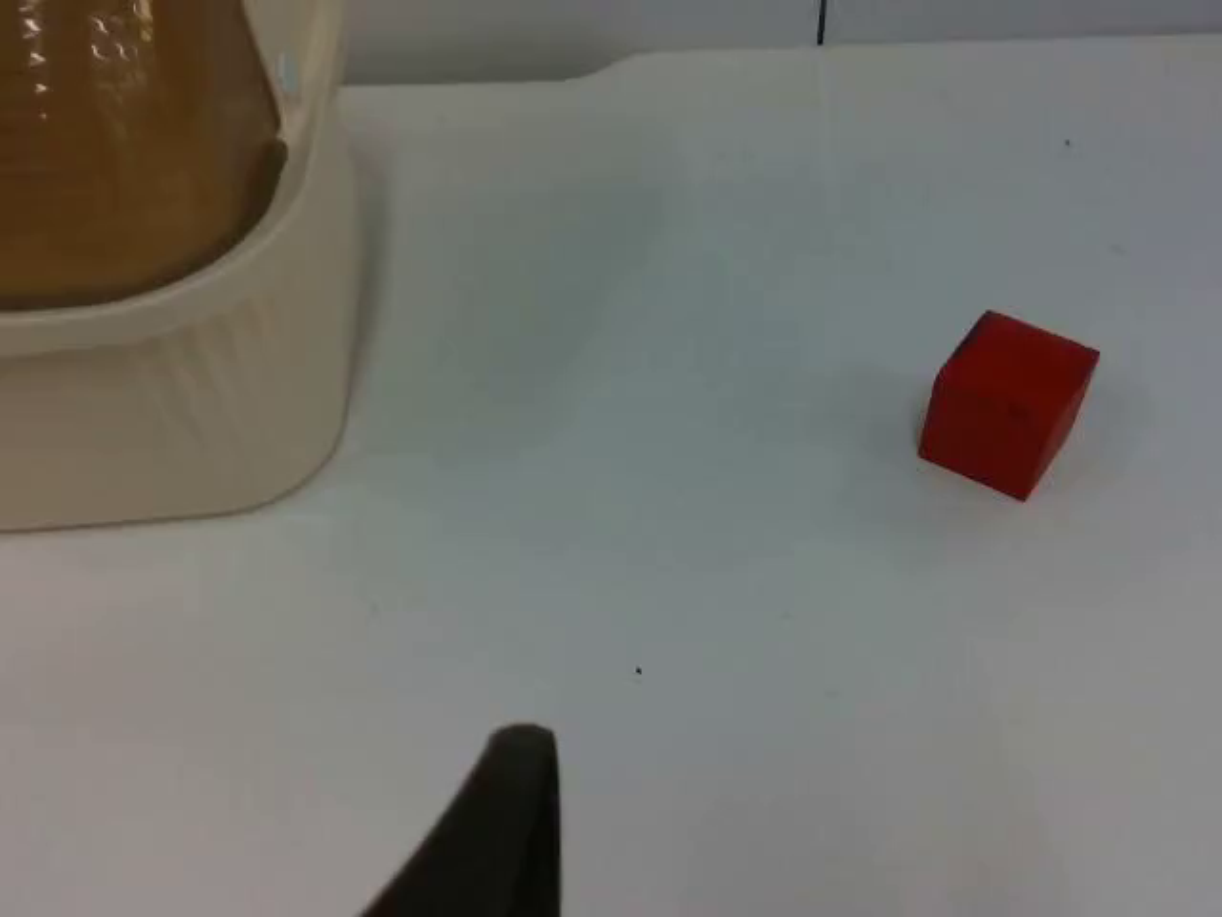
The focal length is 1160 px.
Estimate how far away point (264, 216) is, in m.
0.429
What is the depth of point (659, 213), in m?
0.638
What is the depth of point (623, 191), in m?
0.653
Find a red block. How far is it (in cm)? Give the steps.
Position in the image: (1012, 383)
Edges: (971, 479), (1036, 328)
Apparent span = √((1036 - 971)² + (479 - 328)²) = 164 px
Physical span ≈ 6.8 cm
Distance from the camera = focal length · physical span / apparent span = 1160 · 6.8 / 164 = 48.1 cm
